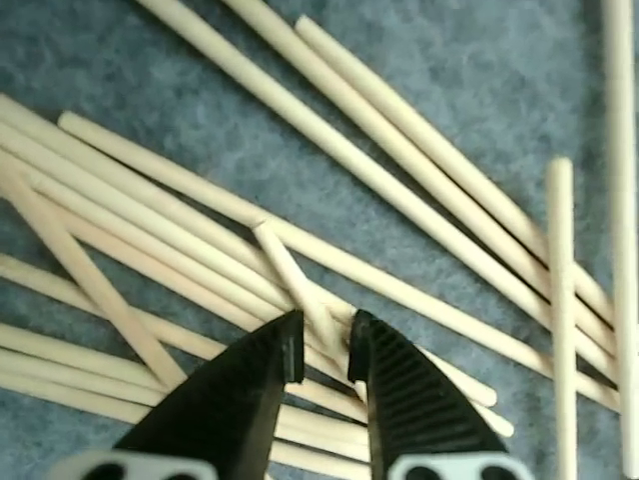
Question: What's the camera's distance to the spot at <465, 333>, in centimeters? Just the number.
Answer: 13.0

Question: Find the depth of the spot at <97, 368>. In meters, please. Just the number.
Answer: 0.127

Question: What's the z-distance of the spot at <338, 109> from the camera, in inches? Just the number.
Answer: 4.4

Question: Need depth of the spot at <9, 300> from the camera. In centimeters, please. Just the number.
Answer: 12.4

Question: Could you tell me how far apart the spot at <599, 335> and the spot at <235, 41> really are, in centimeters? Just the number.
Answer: 12.7

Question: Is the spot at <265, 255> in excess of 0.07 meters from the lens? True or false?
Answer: True.

